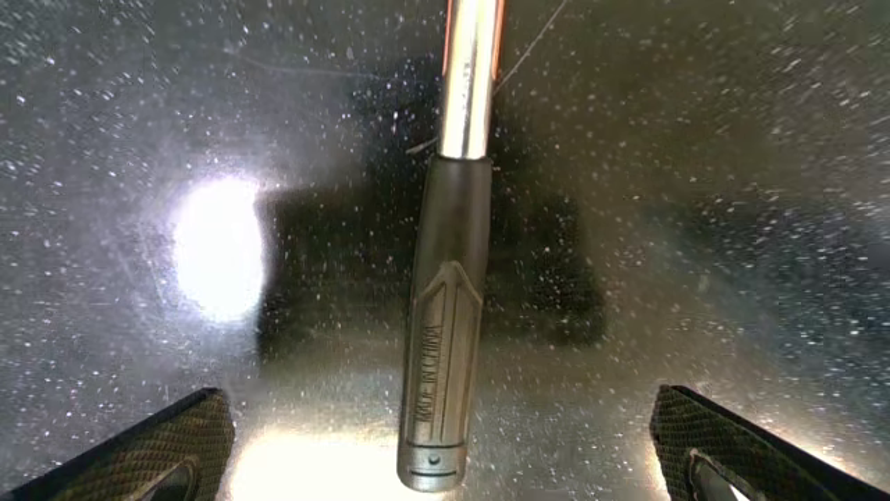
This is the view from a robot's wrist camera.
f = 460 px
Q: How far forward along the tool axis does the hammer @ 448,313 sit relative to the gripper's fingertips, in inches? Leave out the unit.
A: 0.2
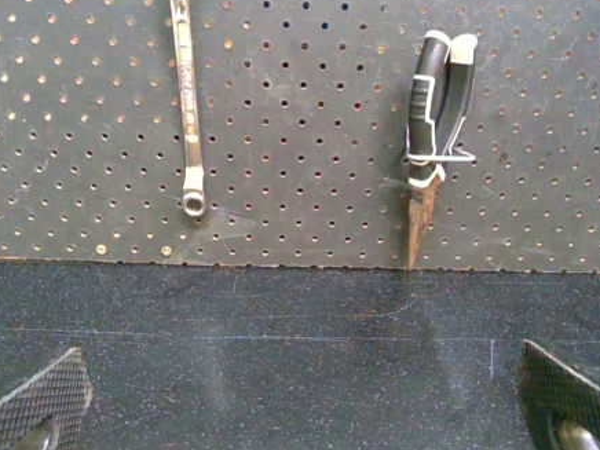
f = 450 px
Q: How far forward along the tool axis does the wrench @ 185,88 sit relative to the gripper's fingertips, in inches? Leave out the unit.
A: 8.9
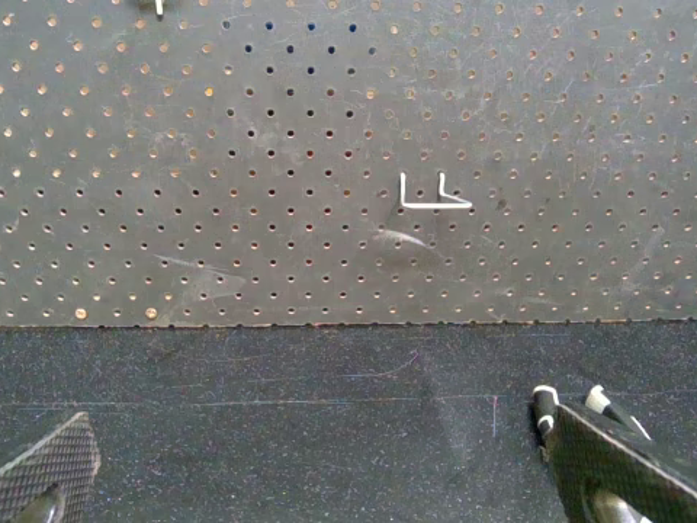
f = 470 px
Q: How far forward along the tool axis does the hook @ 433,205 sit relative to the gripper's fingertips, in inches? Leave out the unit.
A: 8.7
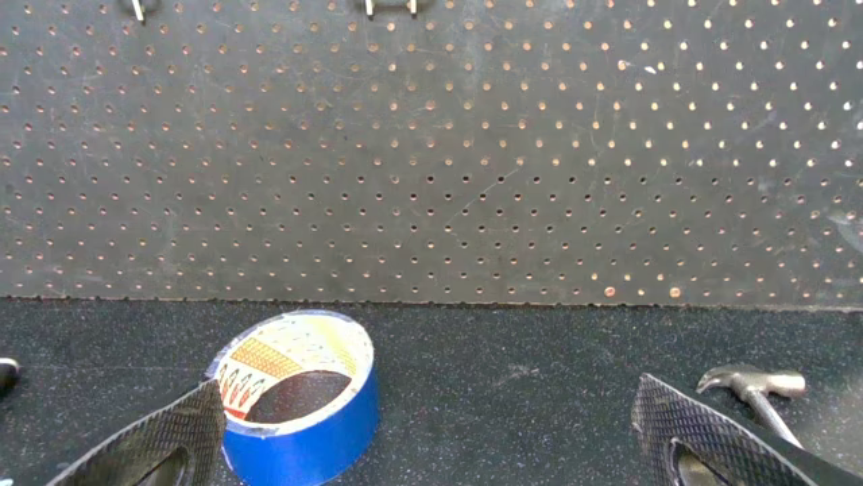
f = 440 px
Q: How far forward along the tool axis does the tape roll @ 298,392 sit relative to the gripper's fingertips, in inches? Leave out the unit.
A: 5.2
